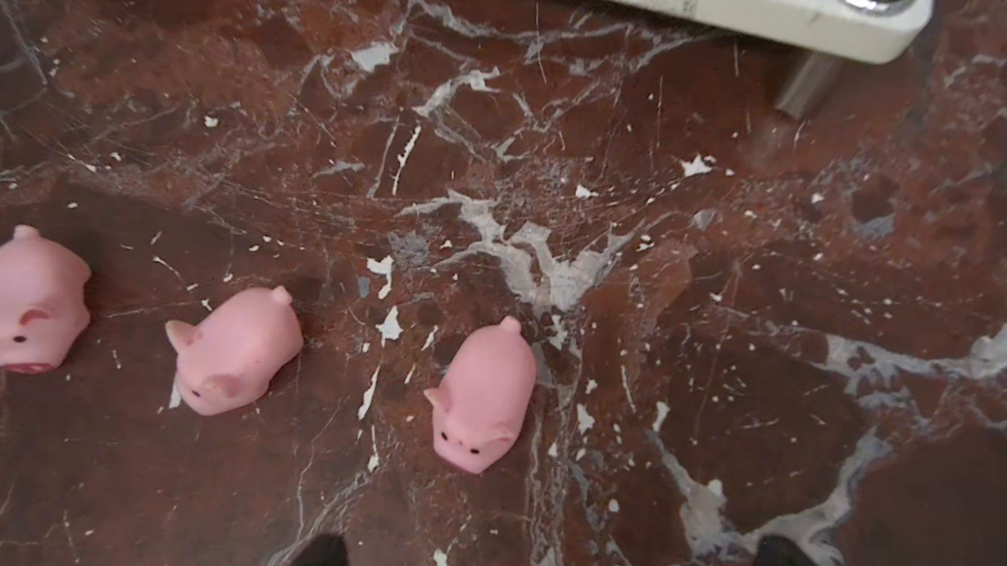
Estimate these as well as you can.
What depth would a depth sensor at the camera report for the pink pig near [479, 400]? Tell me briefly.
The pink pig near [479, 400] lies at roughly 0.185 meters from the camera.
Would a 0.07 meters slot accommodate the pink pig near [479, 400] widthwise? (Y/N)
Y
